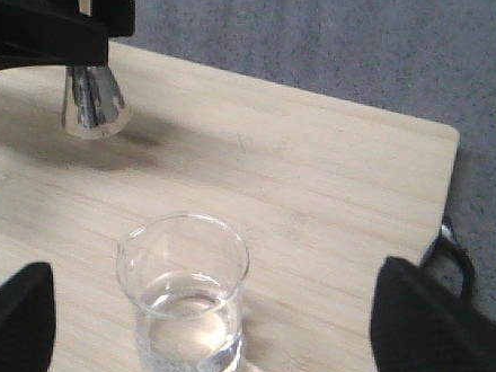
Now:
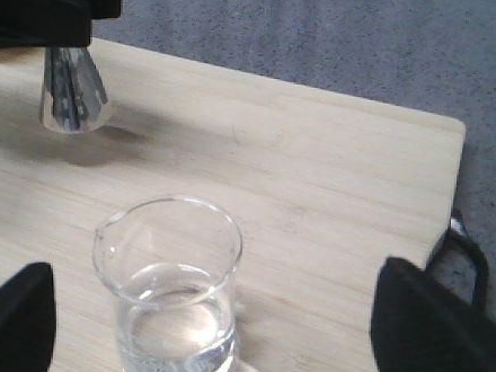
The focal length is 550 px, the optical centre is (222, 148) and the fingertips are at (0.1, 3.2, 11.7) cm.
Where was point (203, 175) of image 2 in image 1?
[211, 182]
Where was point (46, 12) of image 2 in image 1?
[67, 35]
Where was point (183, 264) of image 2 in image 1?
[195, 273]
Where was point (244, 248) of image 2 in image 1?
[250, 260]
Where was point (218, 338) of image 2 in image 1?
[226, 341]
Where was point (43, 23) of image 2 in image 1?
[64, 43]
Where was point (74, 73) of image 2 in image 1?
[94, 83]
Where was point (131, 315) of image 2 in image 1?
[148, 320]
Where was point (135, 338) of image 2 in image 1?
[153, 342]
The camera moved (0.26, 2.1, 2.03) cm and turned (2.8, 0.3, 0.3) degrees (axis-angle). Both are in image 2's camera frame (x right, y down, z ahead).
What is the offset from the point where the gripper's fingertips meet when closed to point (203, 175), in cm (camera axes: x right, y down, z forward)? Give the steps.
Same point in image 1: (211, 182)
Lens distortion: small
Without the rotation = (211, 182) rotated by (-2.8, -0.3, -0.3) degrees = (208, 209)
Parallax in y = 209 - 175 = 34 px
Pixels from centre = 209 - 148 = 61 px
Depth = (focal length * move down - pixels from centre * move ahead) / parallax = (550 * 2.1 - 61 * 2.03) / 34 = (1155 - 123.83) / 34 = 1031.17 / 34 = 30.3 cm
Right of the camera = (x - centre x) * depth / focal length = (203 - 222) * 30.3 / 550 = -1.0 cm
Down from the camera = (y - centre y) * depth / focal length = (175 - 148) * 30.3 / 550 = 1.5 cm
From the fingertips = (right, down, depth) - fingertips = (-1.0, 1.5, 30.3) - (0.1, 3.2, 11.7) = (-1.1, -1.7, 18.6) cm
Would the fingertips close on that exact spot? no
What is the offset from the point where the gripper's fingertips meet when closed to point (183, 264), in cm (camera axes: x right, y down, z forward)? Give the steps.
Same point in image 1: (195, 273)
Lens distortion: small
Without the rotation = (195, 273) rotated by (-2.8, -0.3, -0.3) degrees = (192, 302)
Parallax in y = 302 - 264 = 38 px
Pixels from centre = 302 - 148 = 154 px
Depth = (focal length * move down - pixels from centre * move ahead) / parallax = (550 * 2.1 - 154 * 2.03) / 38 = (1155 - 312.62) / 38 = 842.38 / 38 = 22.2 cm
Right of the camera = (x - centre x) * depth / focal length = (183 - 222) * 22.2 / 550 = -1.6 cm
Down from the camera = (y - centre y) * depth / focal length = (264 - 148) * 22.2 / 550 = 4.7 cm
From the fingertips = (right, down, depth) - fingertips = (-1.6, 4.7, 22.2) - (0.1, 3.2, 11.7) = (-1.7, 1.5, 10.5) cm
Would the fingertips close on that exact spot? no
